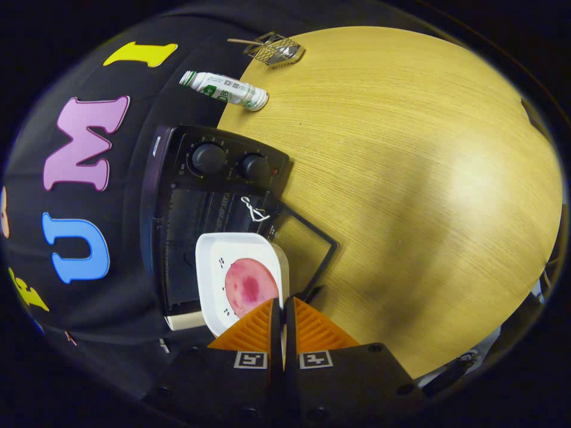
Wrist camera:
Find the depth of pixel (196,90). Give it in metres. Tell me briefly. Looking through the camera, pixel (196,90) is about 0.269 m away.
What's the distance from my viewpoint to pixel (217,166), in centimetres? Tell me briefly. In camera coordinates, pixel (217,166) has a depth of 19.3 cm.
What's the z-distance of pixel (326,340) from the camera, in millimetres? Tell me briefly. In camera coordinates, pixel (326,340) has a depth of 79 mm.
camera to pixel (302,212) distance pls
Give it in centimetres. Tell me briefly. The distance between the lens and pixel (302,212) is 29.1 cm.
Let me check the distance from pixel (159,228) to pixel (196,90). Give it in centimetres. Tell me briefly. A straight line from pixel (159,228) to pixel (196,90) would be 30.4 cm long.
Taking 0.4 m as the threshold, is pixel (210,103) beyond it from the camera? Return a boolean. true
